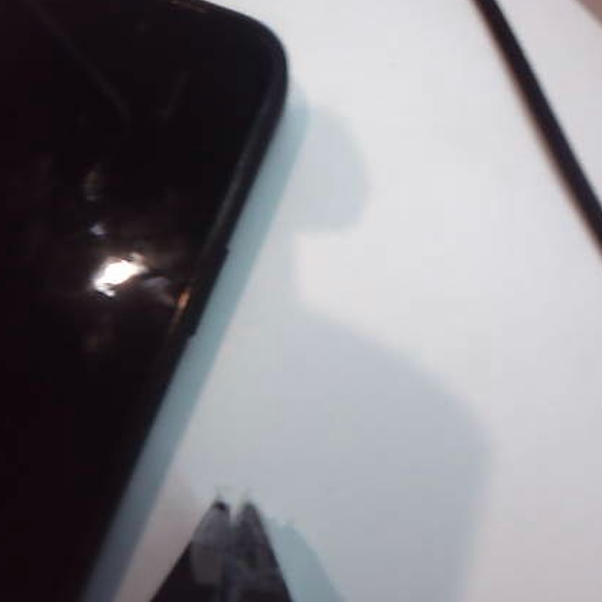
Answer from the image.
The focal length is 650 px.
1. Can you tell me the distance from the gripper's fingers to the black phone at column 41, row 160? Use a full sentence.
The black phone at column 41, row 160 is located 7.5 cm from the end effector's fingertips.
